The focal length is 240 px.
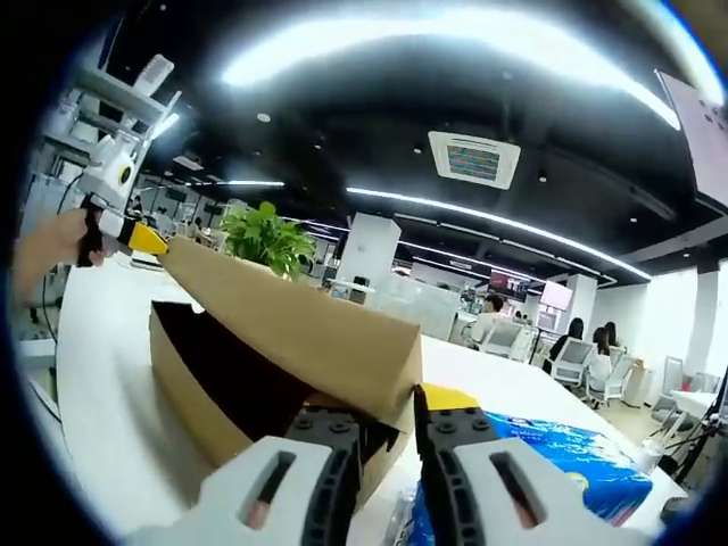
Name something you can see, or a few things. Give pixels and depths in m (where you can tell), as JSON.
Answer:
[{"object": "lid", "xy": [296, 330], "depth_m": 0.096}, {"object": "blue soft package", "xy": [546, 461]}, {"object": "box", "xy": [222, 370]}, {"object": "plant", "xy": [267, 239], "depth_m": 0.701}]

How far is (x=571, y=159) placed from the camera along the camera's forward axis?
1.762m

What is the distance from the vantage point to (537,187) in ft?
8.296

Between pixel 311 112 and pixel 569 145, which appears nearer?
pixel 569 145

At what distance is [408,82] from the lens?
1.618m

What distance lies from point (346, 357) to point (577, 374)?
3.184 m

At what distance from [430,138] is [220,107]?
9.696 feet

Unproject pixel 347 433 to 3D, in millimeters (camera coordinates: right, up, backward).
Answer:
(-11, -49, -63)

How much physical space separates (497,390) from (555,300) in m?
3.264

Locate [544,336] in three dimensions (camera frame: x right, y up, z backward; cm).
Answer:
(248.8, -90.9, -303.2)

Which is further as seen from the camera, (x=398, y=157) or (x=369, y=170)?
(x=369, y=170)

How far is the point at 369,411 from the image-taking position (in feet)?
0.245

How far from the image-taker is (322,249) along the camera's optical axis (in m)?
5.082

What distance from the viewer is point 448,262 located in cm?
477.3

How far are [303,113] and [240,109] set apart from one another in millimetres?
1000

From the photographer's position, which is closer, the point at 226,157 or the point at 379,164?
the point at 379,164

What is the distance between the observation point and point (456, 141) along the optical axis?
6.812 feet

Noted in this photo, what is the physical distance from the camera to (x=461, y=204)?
3.780 m
